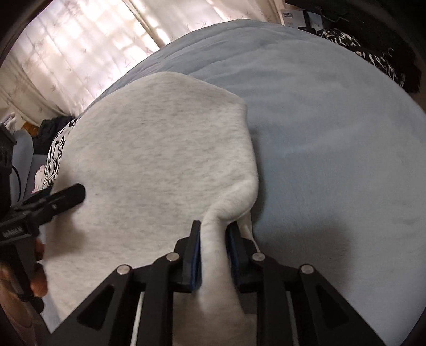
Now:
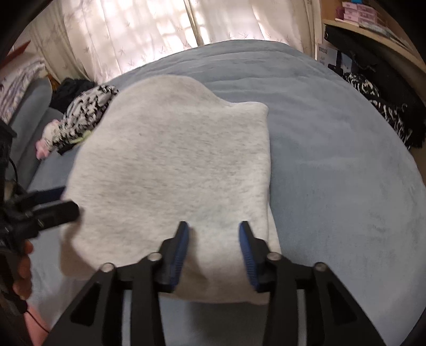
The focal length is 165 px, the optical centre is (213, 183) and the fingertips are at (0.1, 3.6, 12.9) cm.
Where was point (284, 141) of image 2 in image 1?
[262, 127]
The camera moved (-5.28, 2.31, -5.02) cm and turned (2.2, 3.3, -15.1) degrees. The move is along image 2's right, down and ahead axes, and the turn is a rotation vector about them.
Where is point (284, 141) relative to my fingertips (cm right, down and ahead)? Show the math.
In image 1: (262, 127)
Lens distortion: too large to triangulate
Depth by eye ≈ 24.5 cm
Right of the camera ≈ 11.6 cm
Down from the camera ≈ -6.9 cm
Offset = (right, down, depth) - fingertips = (11.6, -6.9, 24.5) - (0.1, 3.6, 12.9) = (11.5, -10.5, 11.6) cm
Between the fingers? no
